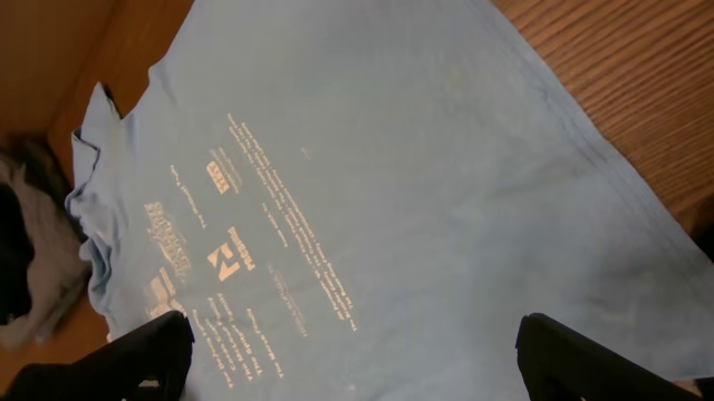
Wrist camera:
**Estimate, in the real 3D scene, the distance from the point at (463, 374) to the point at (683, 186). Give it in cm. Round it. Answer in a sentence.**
In the real scene, the point at (463, 374) and the point at (683, 186) are separated by 21 cm, point to point.

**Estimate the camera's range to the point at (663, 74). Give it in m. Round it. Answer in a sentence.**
The distance between the lens and the point at (663, 74) is 0.22 m.

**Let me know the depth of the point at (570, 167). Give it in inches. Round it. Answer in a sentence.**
Along the camera's viewing axis, the point at (570, 167) is 10 in out.

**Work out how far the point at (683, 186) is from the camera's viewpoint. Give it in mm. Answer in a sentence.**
Seen from the camera, the point at (683, 186) lies at a depth of 220 mm.

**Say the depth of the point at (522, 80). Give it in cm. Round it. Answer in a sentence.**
Looking through the camera, the point at (522, 80) is about 26 cm away.

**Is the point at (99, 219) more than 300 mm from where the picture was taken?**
Yes.

